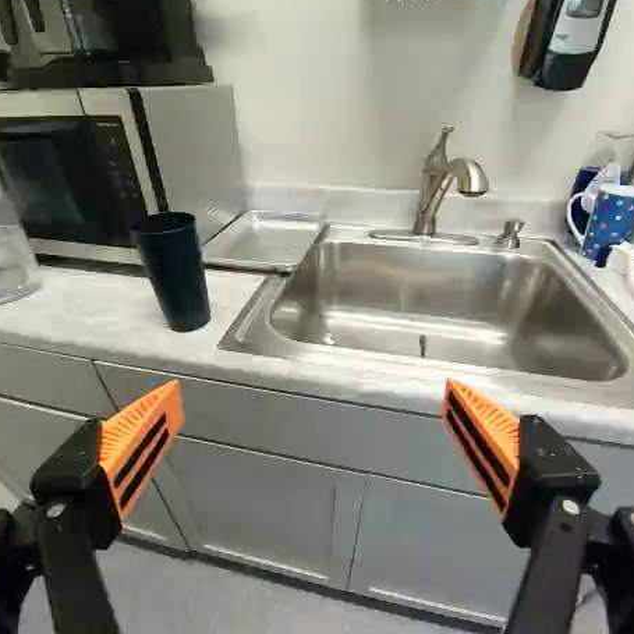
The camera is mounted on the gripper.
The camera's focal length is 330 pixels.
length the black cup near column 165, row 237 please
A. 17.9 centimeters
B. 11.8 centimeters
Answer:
A
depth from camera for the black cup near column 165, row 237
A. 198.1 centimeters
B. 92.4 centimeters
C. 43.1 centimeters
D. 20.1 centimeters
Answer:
C
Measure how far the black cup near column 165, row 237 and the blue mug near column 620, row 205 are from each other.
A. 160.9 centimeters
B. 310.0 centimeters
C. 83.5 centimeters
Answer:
C
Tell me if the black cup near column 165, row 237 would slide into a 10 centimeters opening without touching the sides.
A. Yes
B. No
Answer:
A
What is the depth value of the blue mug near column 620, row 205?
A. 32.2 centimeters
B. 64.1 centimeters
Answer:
B
